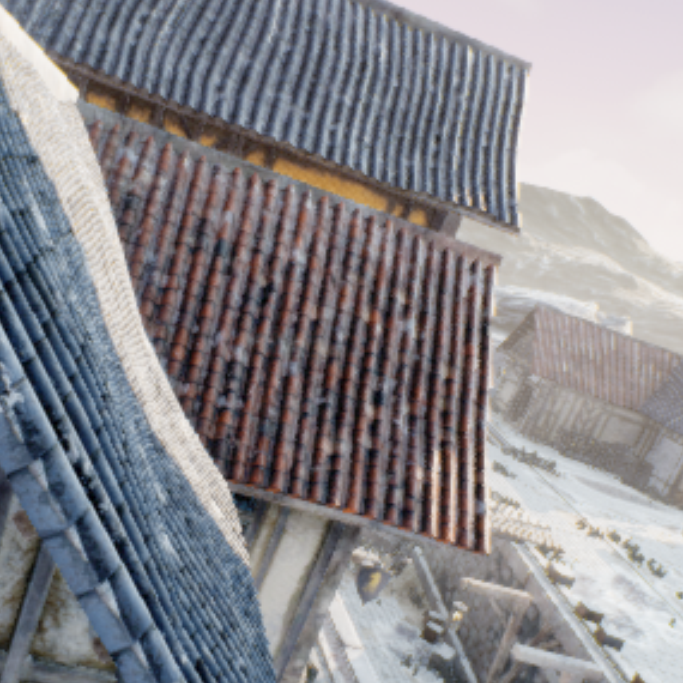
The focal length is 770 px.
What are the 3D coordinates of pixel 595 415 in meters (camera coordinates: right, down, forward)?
(11.82, 3.68, 38.37)

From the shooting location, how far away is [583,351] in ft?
129

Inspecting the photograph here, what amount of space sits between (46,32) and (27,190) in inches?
374

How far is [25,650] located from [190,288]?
585 centimetres

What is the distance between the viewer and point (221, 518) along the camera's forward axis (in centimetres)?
579

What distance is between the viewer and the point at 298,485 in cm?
771

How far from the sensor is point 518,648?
46.8ft

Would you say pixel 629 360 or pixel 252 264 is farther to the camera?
pixel 629 360

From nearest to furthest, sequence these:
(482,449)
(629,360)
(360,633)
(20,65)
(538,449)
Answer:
(20,65) < (482,449) < (360,633) < (538,449) < (629,360)

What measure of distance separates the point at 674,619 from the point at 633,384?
21.4 metres

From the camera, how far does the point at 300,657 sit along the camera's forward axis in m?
8.72

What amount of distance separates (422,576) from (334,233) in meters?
17.5

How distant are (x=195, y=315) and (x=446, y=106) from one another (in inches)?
309

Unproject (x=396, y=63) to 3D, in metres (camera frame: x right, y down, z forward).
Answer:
(0.86, -4.84, 14.15)

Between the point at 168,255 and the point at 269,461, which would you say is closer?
the point at 269,461

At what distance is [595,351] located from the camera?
39.6 metres

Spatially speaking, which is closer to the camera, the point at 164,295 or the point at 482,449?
the point at 164,295

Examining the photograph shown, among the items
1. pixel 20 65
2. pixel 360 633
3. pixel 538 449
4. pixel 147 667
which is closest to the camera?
pixel 147 667

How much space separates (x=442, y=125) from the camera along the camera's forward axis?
46.0 ft

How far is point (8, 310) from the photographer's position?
1.92 meters

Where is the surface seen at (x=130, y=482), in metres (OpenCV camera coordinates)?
(-0.77, 0.52, 2.68)

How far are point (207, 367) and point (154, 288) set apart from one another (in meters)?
1.03

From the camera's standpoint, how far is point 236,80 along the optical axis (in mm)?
12456
